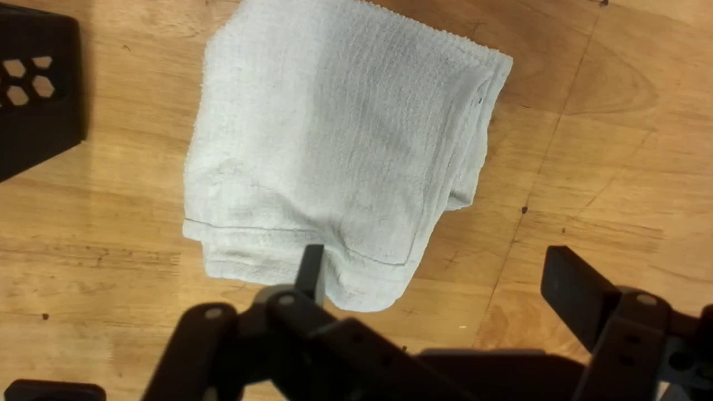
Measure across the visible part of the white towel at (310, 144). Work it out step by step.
Real size ≈ 20.4 cm
Endpoints: (197, 117), (475, 184)
Size in the image = √((475 − 197)² + (184 − 117)²) = 286 px
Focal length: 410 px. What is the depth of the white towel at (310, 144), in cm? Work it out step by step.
Depth = focal length × real size / size in the image = 410 × 20.4 / 286 = 29.2 cm
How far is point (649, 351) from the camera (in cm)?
8.8
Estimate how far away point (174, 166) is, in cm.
29.0
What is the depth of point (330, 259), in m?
0.301
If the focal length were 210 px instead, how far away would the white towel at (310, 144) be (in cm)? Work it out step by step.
Depth = focal length × real size / size in the image = 210 × 20.4 / 286 = 15.0 cm
